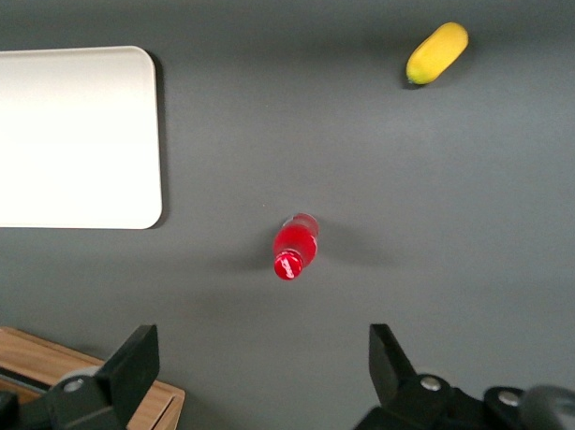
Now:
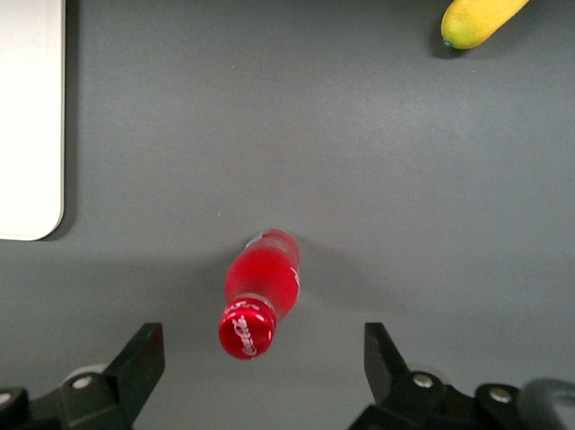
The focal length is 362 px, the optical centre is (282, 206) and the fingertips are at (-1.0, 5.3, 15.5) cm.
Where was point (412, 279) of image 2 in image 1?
[398, 242]
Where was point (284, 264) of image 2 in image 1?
[307, 234]
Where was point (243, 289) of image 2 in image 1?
[284, 246]
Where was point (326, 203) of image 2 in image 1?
[335, 194]
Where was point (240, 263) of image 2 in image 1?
[281, 233]
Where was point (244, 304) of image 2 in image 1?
[286, 252]
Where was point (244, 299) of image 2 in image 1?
[286, 250]
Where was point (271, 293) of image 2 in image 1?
[300, 249]
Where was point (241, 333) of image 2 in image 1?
[285, 266]
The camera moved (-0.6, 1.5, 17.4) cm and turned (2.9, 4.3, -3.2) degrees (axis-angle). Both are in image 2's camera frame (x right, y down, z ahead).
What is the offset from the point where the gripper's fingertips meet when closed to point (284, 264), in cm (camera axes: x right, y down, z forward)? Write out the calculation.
Match in image 1: (307, 234)
Lens distortion: small, but the point shifts too little to triangulate reliably
Depth ≈ 24.3 cm
Right of the camera = (x - centre x) × depth / focal length = (284 - 282) × 24.3 / 362 = 0.1 cm
Down from the camera = (y - centre y) × depth / focal length = (264 - 206) × 24.3 / 362 = 3.9 cm
Offset = (right, down, depth) - fingertips = (0.1, 3.9, 24.3) - (-1.0, 5.3, 15.5) = (1.1, -1.4, 8.8) cm
Between the fingers? no
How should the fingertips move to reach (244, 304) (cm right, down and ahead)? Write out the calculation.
Match in image 1: (286, 252)
Lens distortion: small
With the camera's turn undone = (286, 252) rotated by (-2.9, -4.3, 3.2) degrees = (256, 270)
Parallax in y = 270 - 304 = -34 px
Pixels from centre = 270 - 206 = 64 px
Depth = (focal length × move down - pixels from centre × move ahead) / parallax = (362 × 1.5 - 64 × 17.4) / (-34) = (543 - 1113.6) / (-34) = -570.6 / (-34) = 16.8 cm
Right of the camera = (x - centre x) × depth / focal length = (244 - 282) × 16.8 / 362 = -1.8 cm
Down from the camera = (y - centre y) × depth / focal length = (304 - 206) × 16.8 / 362 = 4.5 cm
Offset = (right, down, depth) - fingertips = (-1.8, 4.5, 16.8) - (-1.0, 5.3, 15.5) = (-0.8, -0.8, 1.3) cm
Between the fingers? maybe
